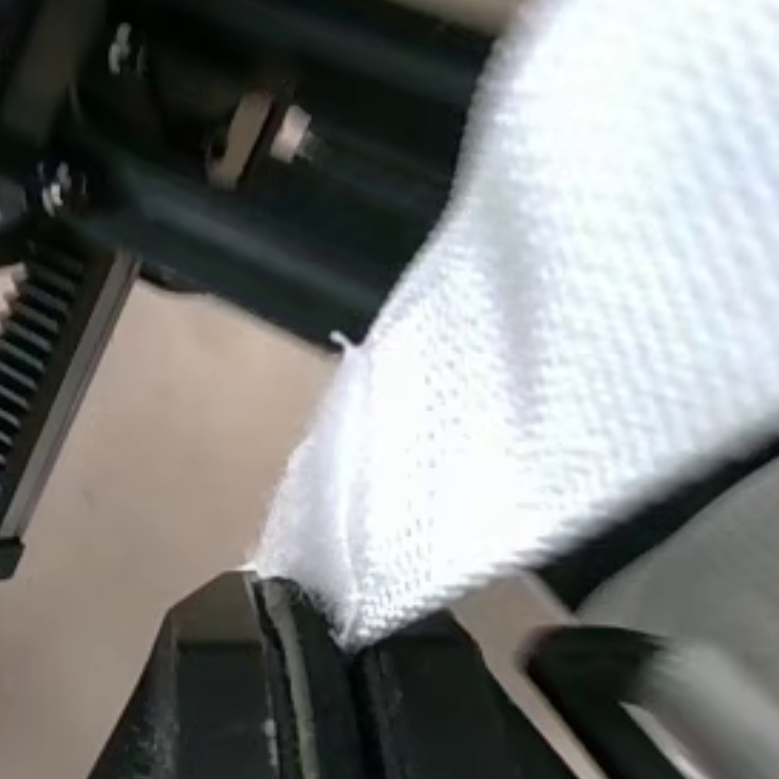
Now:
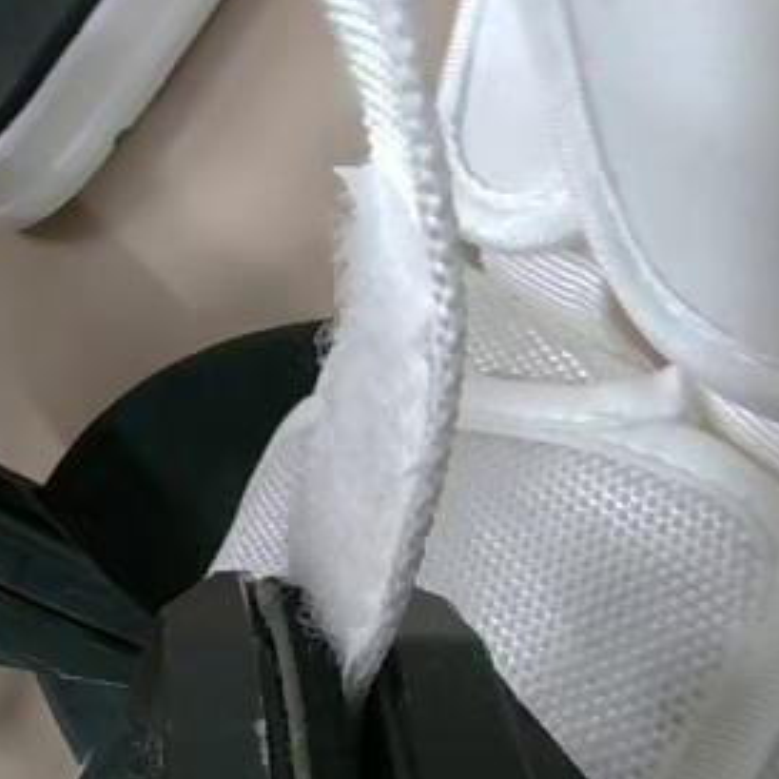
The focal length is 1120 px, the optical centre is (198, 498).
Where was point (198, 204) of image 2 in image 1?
out of view
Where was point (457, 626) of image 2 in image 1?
on the gripper
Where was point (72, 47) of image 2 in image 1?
out of view
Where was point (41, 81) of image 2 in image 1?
out of view
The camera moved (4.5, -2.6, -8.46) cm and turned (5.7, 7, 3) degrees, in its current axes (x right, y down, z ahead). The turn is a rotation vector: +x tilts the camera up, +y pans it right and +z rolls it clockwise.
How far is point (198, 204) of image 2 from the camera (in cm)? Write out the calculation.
Match in image 1: out of view, so can't triangulate
Depth ≈ 26.6 cm
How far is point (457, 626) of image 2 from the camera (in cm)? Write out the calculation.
Match in image 1: it moves with the camera, so can't triangulate
Depth ≈ 7.7 cm
